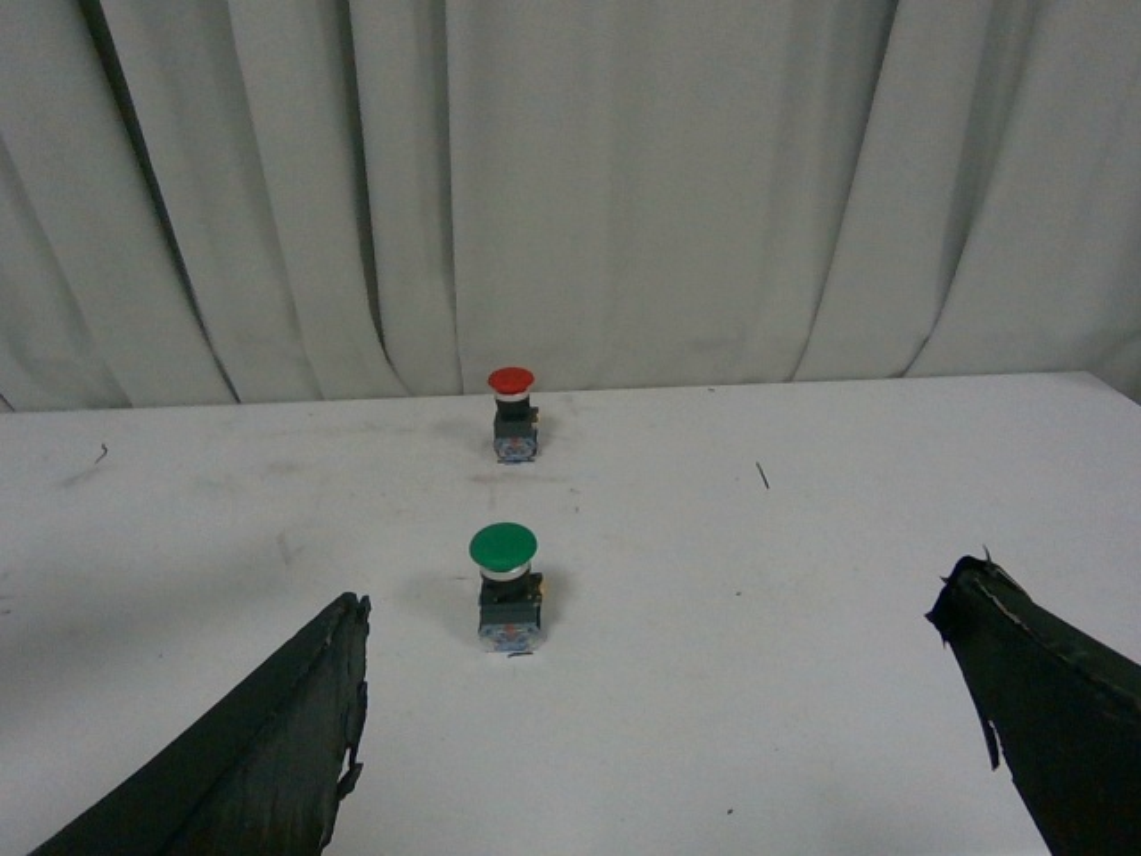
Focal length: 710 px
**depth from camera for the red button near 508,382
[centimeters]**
58.4 centimeters.

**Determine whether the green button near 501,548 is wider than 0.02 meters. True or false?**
True.

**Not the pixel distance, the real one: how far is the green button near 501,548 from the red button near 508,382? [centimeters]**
21.3 centimeters.

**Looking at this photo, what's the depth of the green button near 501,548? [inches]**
15.7 inches.

